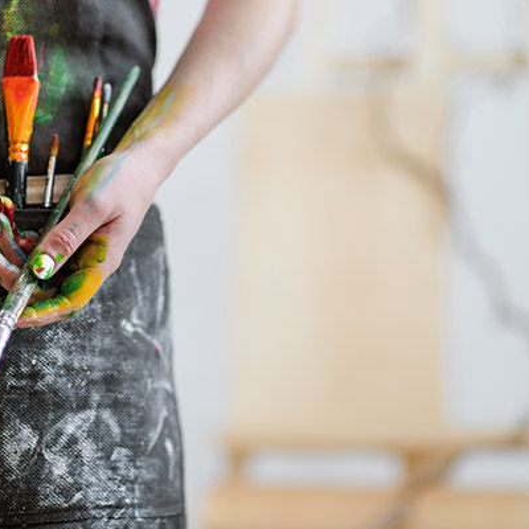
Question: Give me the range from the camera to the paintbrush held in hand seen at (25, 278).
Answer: 1.19m.

